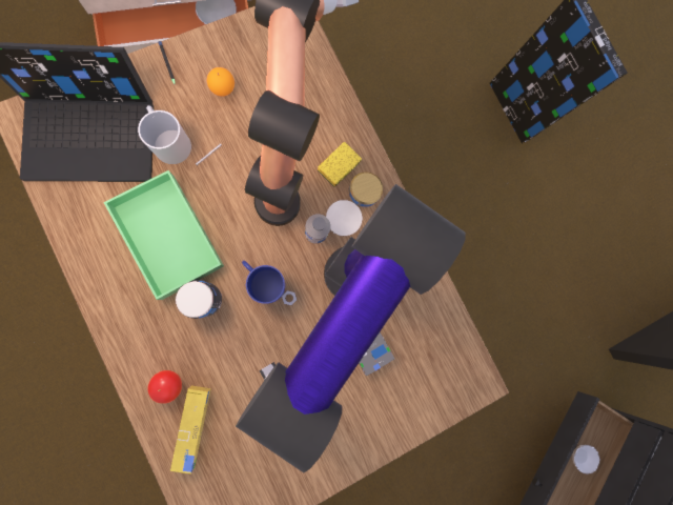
The estimated distance from the tray located at (163, 235) to the mug located at (162, 135) is 25.5 cm.
Of the mug located at (162, 135) and the surface at (347, 269), the one nearer the lens is the surface at (347, 269).
Relative to the camera, the tray located at (163, 235) sits at a depth of 100.1 cm.
Comparing how far the can located at (365, 189) and the jar located at (198, 299) are from the camera, the nearer is the jar.
From the can located at (365, 189) to the jar located at (198, 299) it is 47.9 cm.
The camera depth at the surface at (290, 462) is 56.5 cm.
The surface at (371, 354) lies at roughly 99.5 cm from the camera.
